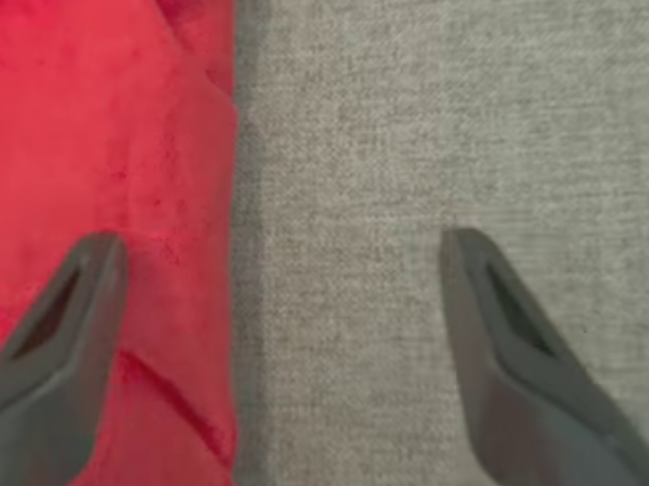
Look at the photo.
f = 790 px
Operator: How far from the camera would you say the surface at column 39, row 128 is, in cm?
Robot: 11.6 cm from the camera.
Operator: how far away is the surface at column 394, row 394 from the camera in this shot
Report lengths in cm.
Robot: Depth: 12.4 cm.
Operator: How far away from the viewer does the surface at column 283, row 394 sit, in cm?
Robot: Estimated at 12.7 cm.
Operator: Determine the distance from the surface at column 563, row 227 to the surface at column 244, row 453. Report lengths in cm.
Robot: About 6.1 cm apart.
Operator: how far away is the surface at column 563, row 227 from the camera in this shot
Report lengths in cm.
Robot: About 12.4 cm.
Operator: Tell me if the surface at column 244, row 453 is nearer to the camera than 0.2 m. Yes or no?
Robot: Yes.
